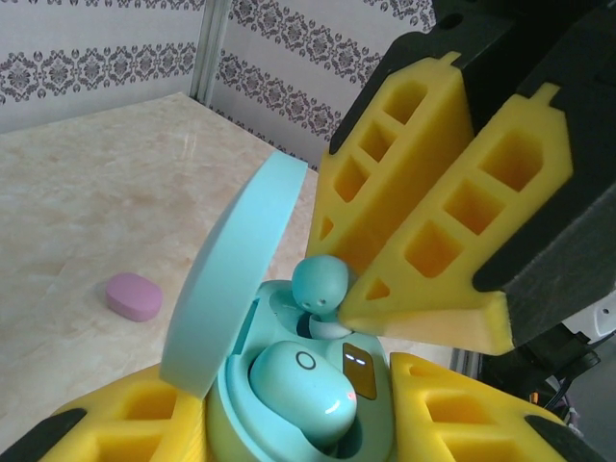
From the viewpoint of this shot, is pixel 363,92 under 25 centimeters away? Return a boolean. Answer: true
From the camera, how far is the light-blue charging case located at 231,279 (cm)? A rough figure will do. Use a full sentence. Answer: The light-blue charging case located at 231,279 sits 6 centimeters from the camera.
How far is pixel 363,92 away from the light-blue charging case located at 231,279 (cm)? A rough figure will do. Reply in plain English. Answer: Straight-line distance, pixel 363,92 to the light-blue charging case located at 231,279: 7 centimeters.
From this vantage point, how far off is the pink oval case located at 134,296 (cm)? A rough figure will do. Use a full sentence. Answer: Seen from the camera, the pink oval case located at 134,296 lies at a depth of 39 centimeters.
